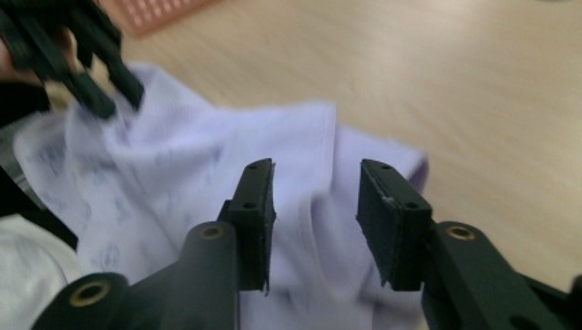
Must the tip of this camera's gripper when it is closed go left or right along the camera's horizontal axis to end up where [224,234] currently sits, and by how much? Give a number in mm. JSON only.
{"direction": "left", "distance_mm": 24}

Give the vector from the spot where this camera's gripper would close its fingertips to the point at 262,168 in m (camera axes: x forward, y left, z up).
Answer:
(-0.015, 0.018, 0.005)

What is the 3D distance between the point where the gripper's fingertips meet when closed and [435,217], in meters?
0.122

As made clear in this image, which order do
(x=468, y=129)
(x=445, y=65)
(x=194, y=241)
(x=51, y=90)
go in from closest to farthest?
(x=194, y=241) < (x=468, y=129) < (x=445, y=65) < (x=51, y=90)

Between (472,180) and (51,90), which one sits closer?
(472,180)

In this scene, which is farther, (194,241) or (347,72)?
(347,72)

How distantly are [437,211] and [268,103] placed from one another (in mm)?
175

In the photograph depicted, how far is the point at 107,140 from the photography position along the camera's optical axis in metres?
0.229

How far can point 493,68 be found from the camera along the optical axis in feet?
0.898

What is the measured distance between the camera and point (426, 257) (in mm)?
73

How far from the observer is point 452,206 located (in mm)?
197

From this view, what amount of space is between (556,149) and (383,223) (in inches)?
8.41

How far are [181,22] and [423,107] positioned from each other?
0.355 meters

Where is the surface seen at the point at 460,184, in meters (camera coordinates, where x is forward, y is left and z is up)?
(0.206, -0.118, -0.014)

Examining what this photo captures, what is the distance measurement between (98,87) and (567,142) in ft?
1.135

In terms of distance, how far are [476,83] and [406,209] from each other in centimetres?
25.3

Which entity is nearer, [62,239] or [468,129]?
[468,129]

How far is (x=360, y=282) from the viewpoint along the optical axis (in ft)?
0.532

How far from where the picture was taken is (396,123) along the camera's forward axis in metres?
0.249

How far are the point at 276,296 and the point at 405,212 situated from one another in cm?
12.2

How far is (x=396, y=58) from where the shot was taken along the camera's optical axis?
302 mm

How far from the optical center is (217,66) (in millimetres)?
342

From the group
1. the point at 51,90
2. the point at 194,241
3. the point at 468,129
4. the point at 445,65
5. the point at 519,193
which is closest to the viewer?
the point at 194,241

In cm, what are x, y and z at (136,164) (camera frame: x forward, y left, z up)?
(21.3, 11.0, 0.0)

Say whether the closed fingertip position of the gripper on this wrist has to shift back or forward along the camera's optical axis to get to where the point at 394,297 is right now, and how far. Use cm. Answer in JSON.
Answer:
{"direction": "forward", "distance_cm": 5.0}

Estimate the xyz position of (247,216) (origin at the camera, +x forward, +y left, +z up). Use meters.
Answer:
(0.073, 0.010, -0.013)

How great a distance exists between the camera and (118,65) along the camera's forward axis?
24.1 centimetres
